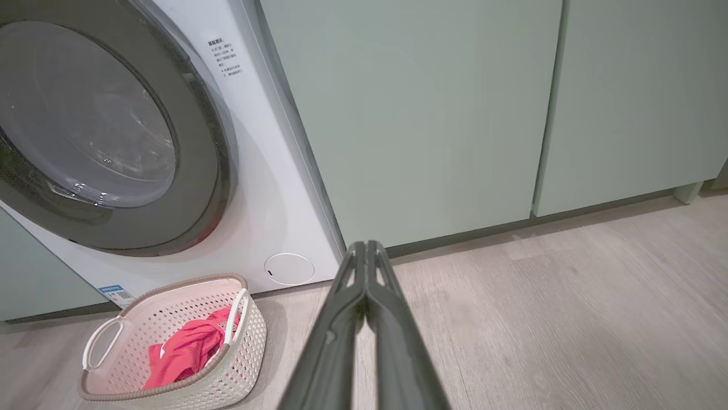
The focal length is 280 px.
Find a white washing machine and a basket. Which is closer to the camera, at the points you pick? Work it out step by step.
White washing machine: pixel (160, 180), depth ~ 53.0 cm
Basket: pixel (183, 302), depth ~ 64.3 cm
Comparison: 53.0 < 64.3
Closer: white washing machine
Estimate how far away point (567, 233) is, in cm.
69.8
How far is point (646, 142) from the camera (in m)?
0.536
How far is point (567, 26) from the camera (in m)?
0.408
